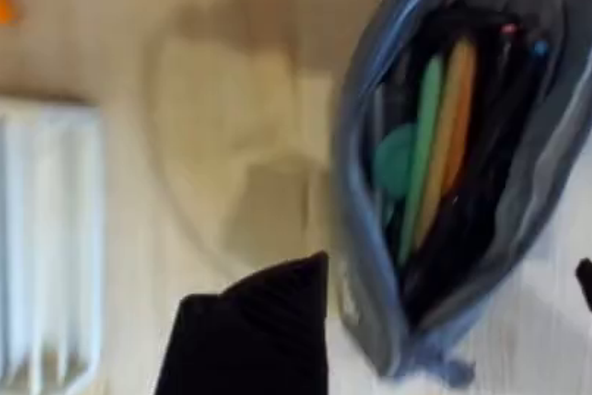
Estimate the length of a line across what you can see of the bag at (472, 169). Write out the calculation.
Actual size: about 10.3 cm
Opposite edges: (337, 110), (554, 205)
Size in pixels = sqrt((554 - 337)^2 + (205 - 110)^2) = 237 px
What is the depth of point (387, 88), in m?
0.28
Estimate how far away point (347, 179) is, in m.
0.24
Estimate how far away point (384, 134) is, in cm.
28.5
